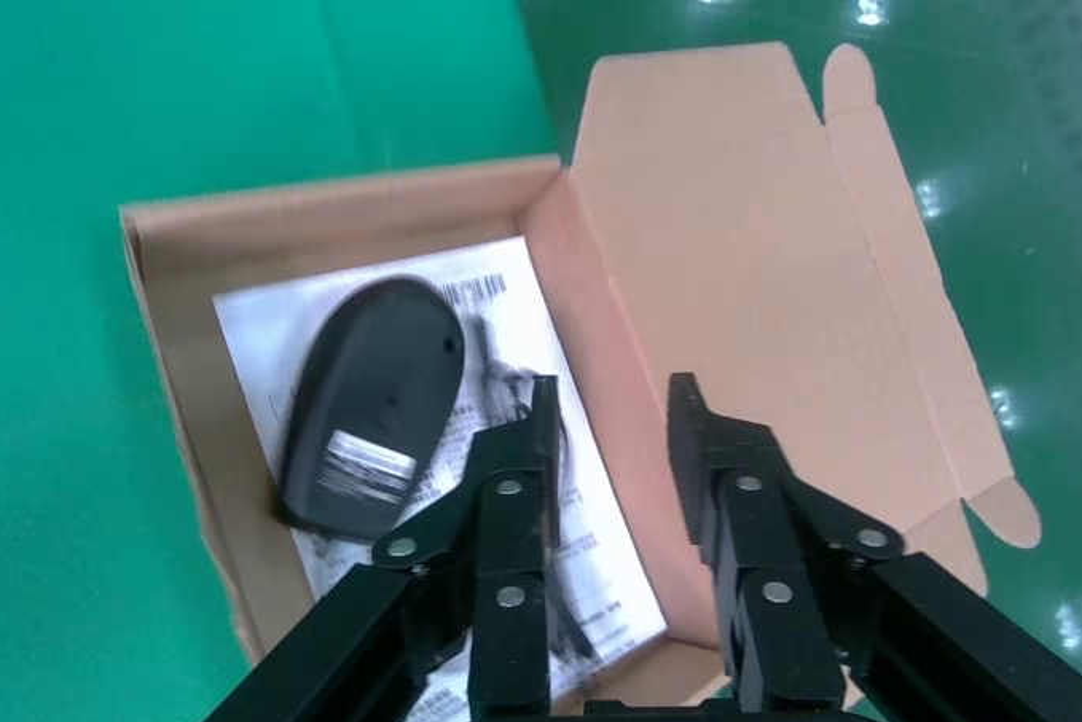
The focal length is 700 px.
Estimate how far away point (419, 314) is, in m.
0.271
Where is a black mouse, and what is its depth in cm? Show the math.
Pixel: (380, 378)
Edges: (328, 534), (414, 278)
Span in pixels = sqrt((414 - 328)^2 + (534 - 278)^2) = 270 px
Actual span ≈ 10.3 cm
Depth = focal length * actual span / span in pixels = 700 * 10.3 / 270 = 26.7 cm
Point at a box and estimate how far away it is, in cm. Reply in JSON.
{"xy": [732, 247], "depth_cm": 34.9}
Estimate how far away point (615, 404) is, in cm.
33.2
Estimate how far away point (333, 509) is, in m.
0.259
